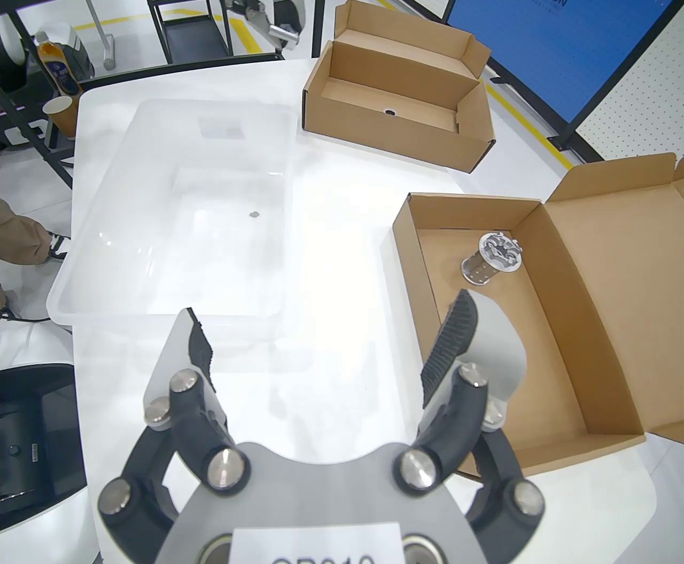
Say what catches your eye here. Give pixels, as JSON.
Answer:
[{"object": "clear plastic bin", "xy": [118, 315]}]

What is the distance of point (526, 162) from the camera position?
140.2cm

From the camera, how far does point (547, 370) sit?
1.047 feet

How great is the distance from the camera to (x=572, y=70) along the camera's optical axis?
4.246 ft

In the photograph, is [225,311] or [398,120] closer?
[225,311]

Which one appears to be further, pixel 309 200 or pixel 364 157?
pixel 364 157

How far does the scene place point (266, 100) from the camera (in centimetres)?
48.5

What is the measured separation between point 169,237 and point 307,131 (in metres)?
0.304

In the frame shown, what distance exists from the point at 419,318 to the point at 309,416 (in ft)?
0.551

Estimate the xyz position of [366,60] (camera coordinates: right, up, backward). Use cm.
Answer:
(6.1, 45.7, -51.3)

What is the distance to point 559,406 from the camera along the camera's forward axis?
0.301m

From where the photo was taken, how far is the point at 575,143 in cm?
142.7

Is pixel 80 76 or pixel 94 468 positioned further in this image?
pixel 80 76

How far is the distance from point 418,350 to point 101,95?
2.342 ft

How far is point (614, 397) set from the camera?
0.261m

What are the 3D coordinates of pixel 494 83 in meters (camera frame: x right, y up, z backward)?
(1.164, 1.441, -1.773)

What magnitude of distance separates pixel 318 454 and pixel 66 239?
1.233 m

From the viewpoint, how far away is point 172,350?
90 mm
